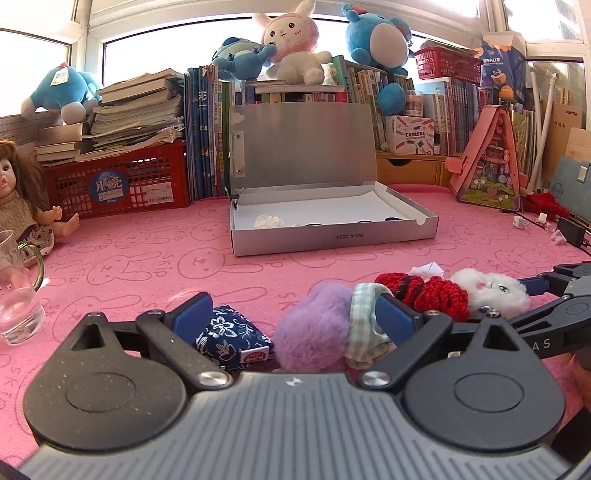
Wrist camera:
When you look at this photo, can you tell me which of the two, the red crate at (118, 184) or the pink bunny-print cloth at (147, 251), is positioned farther away from the camera that took it? Answer: the red crate
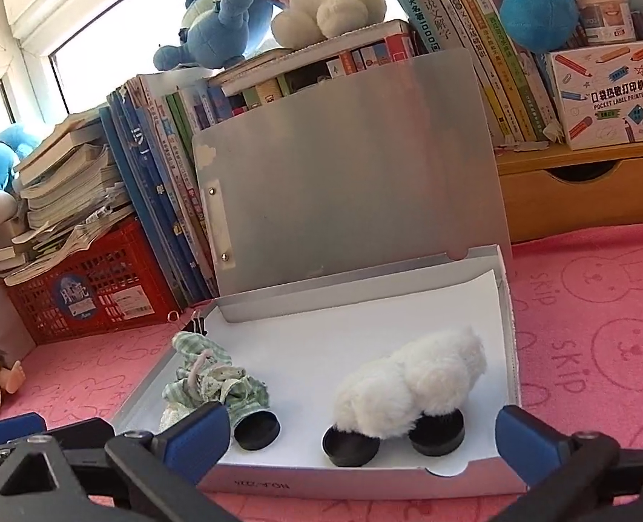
When you look at this photo, can you tell me which of the two, the wooden drawer shelf at (596, 185) or the fluffy white garment at (413, 382), is positioned farther away from the camera that took it? Answer: the wooden drawer shelf
